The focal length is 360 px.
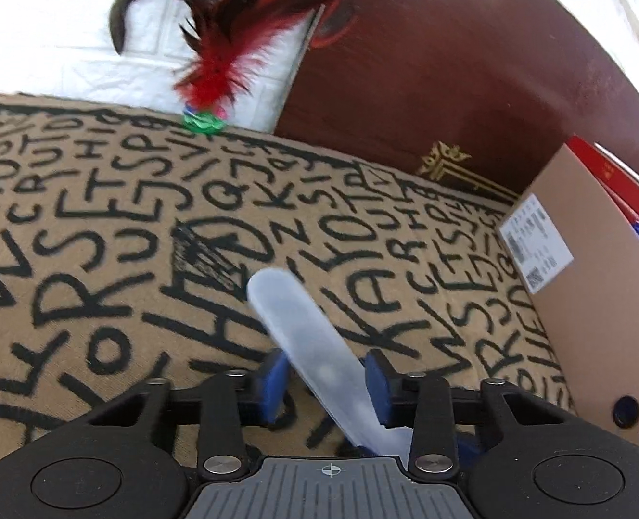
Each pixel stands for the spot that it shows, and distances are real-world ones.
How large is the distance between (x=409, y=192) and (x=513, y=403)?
0.26m

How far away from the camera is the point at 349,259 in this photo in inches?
8.89

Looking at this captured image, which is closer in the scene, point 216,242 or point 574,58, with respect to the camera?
point 216,242

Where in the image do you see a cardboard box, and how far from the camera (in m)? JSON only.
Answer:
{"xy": [603, 294], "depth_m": 0.215}

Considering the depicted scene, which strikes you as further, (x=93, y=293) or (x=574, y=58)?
(x=574, y=58)

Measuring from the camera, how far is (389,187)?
30.9 cm

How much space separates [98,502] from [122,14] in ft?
1.08

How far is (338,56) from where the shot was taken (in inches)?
10.80

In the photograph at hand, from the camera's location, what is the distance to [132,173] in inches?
8.20

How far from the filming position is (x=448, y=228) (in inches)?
11.84

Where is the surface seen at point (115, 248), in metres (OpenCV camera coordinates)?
(-0.107, -0.007, 0.168)

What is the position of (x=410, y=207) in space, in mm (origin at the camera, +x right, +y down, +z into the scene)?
(77, -45, 299)

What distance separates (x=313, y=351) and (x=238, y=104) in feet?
0.81

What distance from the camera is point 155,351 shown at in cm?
14.3

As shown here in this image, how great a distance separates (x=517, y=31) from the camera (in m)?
0.25

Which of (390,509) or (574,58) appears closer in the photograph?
(390,509)

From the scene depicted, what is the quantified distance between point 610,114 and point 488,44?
21.2cm

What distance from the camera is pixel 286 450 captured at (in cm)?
13.7
